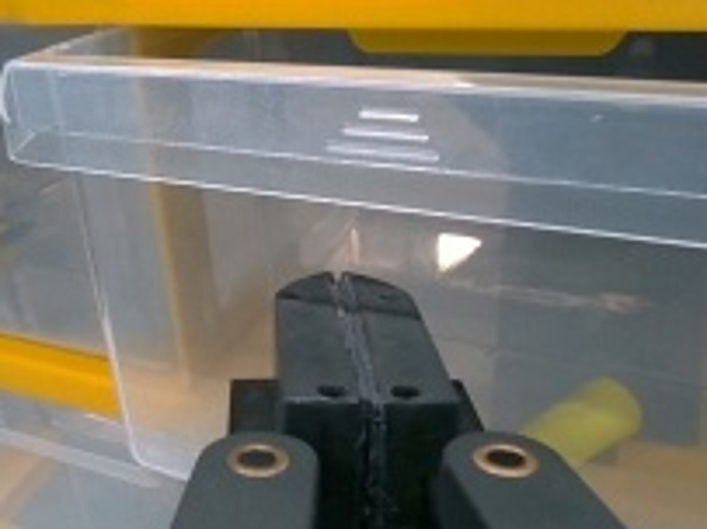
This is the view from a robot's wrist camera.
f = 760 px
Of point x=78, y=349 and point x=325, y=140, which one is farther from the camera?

point x=78, y=349

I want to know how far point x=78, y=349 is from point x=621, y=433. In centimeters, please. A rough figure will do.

Estimated: 13 centimetres.

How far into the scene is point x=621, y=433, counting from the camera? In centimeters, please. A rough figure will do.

12 centimetres or so.

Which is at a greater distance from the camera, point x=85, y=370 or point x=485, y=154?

Point x=85, y=370 is the farther one.

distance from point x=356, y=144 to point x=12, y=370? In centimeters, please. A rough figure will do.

Best guess: 14 centimetres.

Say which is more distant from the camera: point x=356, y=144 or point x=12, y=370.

Point x=12, y=370 is more distant.

